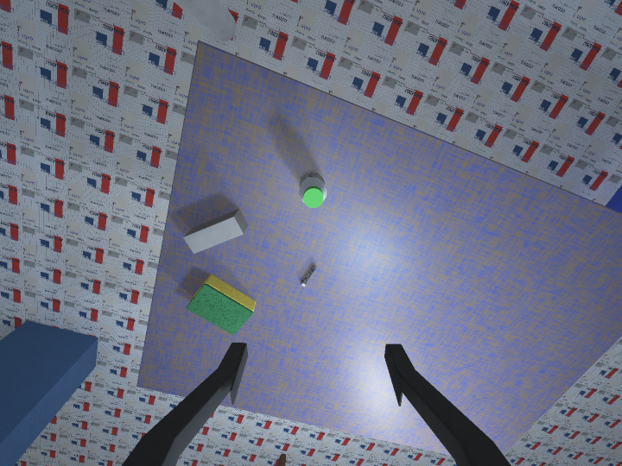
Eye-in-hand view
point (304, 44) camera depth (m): 0.99
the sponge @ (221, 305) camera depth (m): 0.57
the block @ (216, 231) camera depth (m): 0.50
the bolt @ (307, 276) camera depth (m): 0.58
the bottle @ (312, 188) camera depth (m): 0.41
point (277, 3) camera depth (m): 0.94
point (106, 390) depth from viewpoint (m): 1.62
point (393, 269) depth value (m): 0.59
